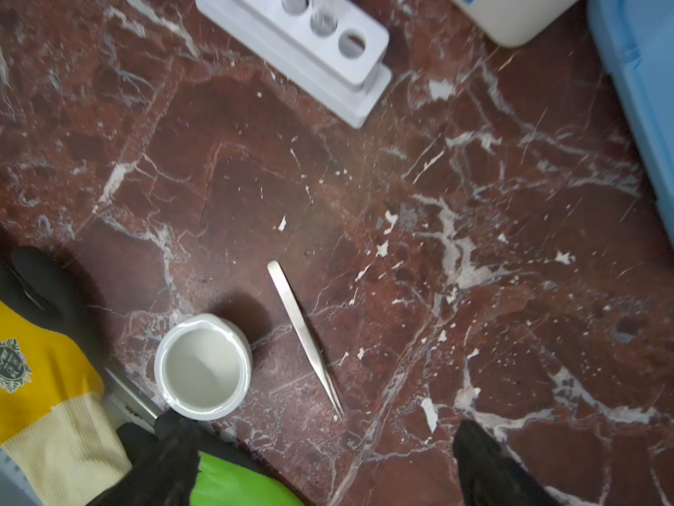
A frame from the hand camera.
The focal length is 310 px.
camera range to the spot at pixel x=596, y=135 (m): 0.251
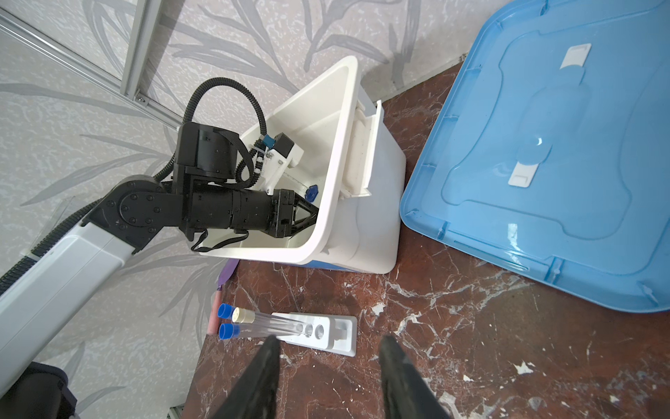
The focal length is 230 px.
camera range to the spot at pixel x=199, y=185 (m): 0.299
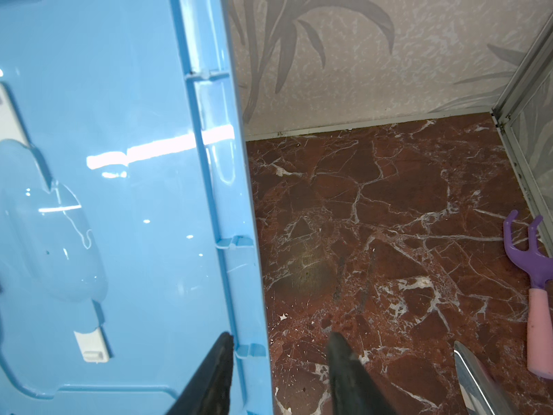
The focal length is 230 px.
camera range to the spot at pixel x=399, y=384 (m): 0.330
